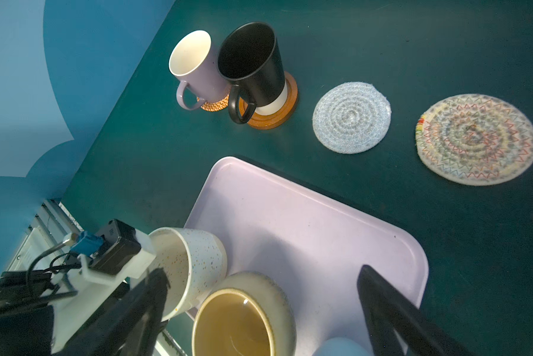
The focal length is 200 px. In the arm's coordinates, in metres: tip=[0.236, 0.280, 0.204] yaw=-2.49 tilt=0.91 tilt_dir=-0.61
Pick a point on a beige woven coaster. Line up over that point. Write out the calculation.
Beige woven coaster: at (475, 138)
Going straight down, the gripper lands at: (309, 260)
Gap right in the picture ≈ 0.203 m
Gap up in the picture ≈ 0.121 m
Picture right, in the arm's axes = (cos(yaw), sin(yaw)) = (cos(-2.49), sin(-2.49)) = (-0.795, -0.606)
Picture up, in the arm's axes = (-sin(yaw), cos(yaw)) = (0.606, -0.795)
Move = gap right × picture right + gap up × picture up = 0.203 × (-0.795, -0.606) + 0.121 × (0.606, -0.795) = (-0.088, -0.219) m
New position = tip + move = (0.236, 0.280) + (-0.088, -0.219) = (0.148, 0.061) m
Length of the move = √((-0.088)² + (-0.219)²) = 0.236 m
Lined up before the move (within 0.02 m)? 0.236 ≥ 0.02, so no
